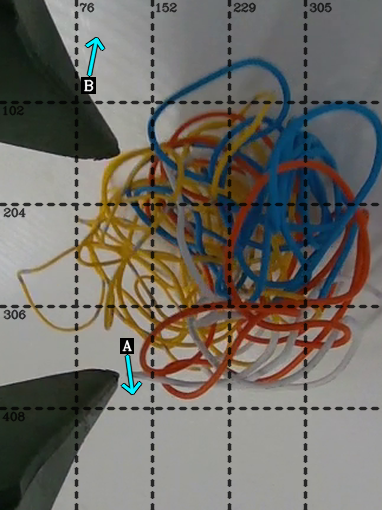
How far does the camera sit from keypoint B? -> About 169 mm.
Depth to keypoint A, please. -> The camera is 228 mm from keypoint A.
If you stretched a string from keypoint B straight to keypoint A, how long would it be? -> approx 159 mm
